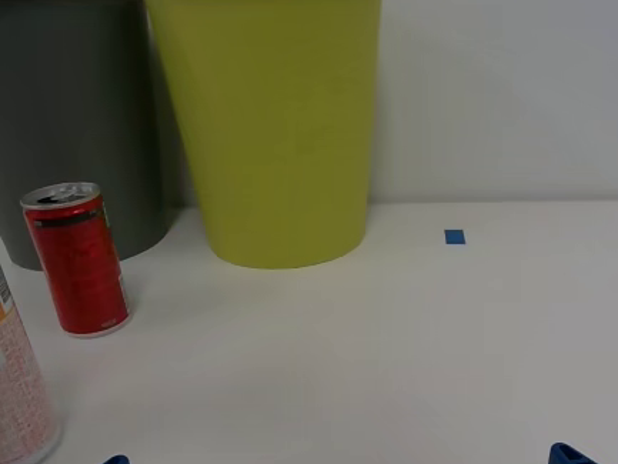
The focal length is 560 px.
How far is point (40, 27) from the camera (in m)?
0.410
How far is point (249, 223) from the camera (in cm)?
49.2
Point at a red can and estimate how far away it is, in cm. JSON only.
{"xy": [72, 237], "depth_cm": 38.3}
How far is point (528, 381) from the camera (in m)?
0.356
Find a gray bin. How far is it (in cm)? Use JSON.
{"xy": [72, 89], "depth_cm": 44.5}
